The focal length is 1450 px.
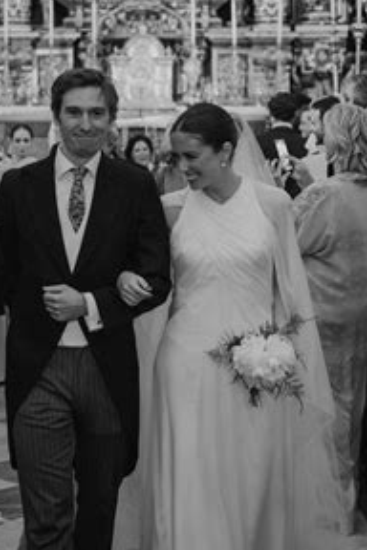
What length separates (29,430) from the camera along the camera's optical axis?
4583mm

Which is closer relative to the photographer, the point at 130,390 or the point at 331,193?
the point at 130,390

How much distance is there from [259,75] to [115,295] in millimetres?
12797

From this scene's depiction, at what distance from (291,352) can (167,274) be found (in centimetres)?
50

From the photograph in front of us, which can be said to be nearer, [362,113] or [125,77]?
[362,113]

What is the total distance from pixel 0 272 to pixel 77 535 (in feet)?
2.98

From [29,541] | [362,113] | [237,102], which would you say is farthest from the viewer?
[237,102]

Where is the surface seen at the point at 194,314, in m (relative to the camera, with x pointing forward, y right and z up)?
(5.00, 0.04, -0.13)

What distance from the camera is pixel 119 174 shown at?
4.68m

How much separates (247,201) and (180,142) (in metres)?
0.35

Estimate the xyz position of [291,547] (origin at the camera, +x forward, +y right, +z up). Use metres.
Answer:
(5.16, 0.38, -0.95)

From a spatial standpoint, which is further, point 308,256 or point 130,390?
point 308,256

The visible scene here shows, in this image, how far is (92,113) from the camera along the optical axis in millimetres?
4607

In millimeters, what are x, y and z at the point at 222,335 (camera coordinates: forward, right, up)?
(4963, 133, -203)

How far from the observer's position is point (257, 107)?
16.1 m

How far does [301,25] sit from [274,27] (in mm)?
334

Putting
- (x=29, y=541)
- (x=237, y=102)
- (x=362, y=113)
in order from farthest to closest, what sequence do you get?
1. (x=237, y=102)
2. (x=362, y=113)
3. (x=29, y=541)

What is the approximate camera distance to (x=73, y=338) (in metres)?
4.58

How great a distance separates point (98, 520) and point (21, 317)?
2.34ft

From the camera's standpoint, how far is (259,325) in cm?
503

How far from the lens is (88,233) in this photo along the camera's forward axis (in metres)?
4.60

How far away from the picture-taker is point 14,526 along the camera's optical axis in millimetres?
6843

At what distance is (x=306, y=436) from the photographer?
5.66 meters
